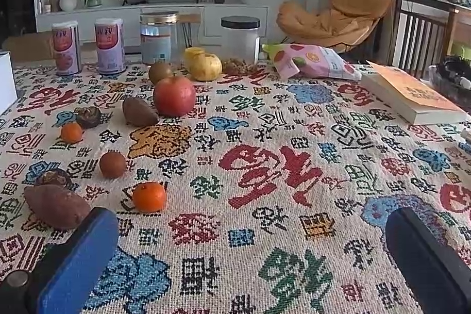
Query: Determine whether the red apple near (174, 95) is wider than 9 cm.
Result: no
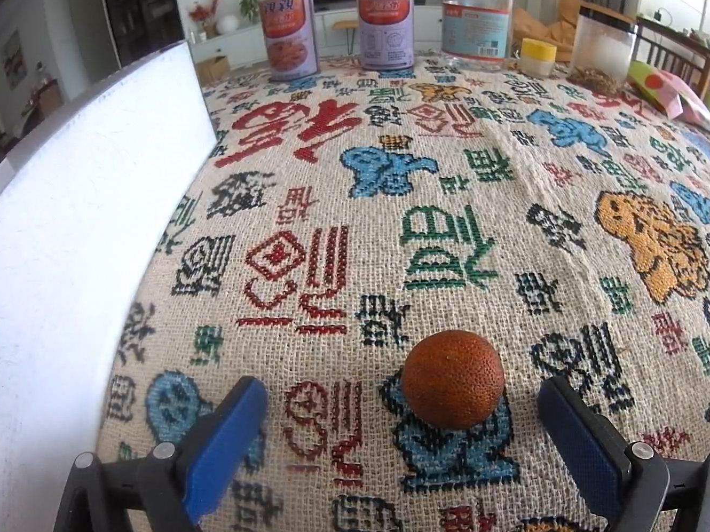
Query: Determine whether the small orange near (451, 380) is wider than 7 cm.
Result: no
